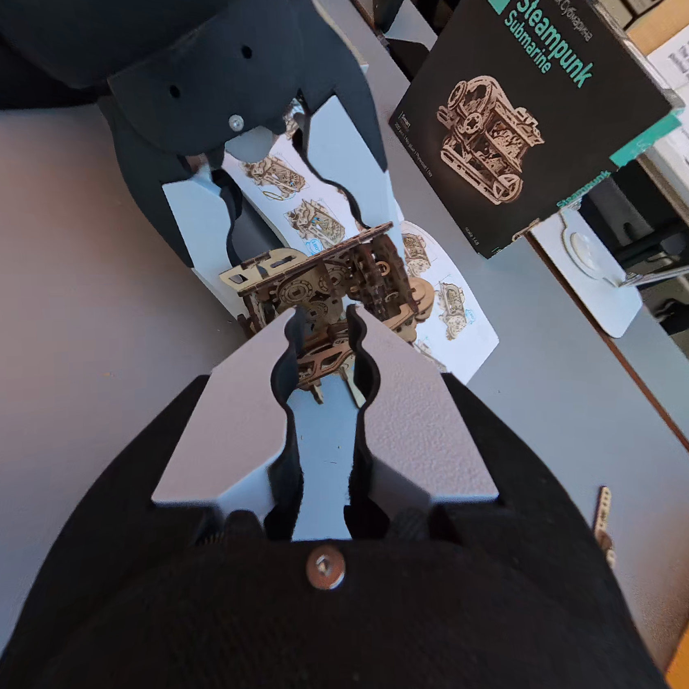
Question: What's the distance to the point at (551, 245) from the camera position, in cm? Roughly is fine.
Answer: About 45 centimetres

Question: Which is closest to the camera between the point at (330, 241) and the point at (290, 420)?
Answer: The point at (290, 420)

Question: Find the real distance, not the image one, between the point at (330, 241) and the point at (658, 230). Report lengths in cm. Roughly is fine.
Answer: About 133 centimetres

Question: Tell me the distance from the viewpoint to the point at (658, 230). Report lengths in cm. Roughly is fine.
Answer: About 109 centimetres

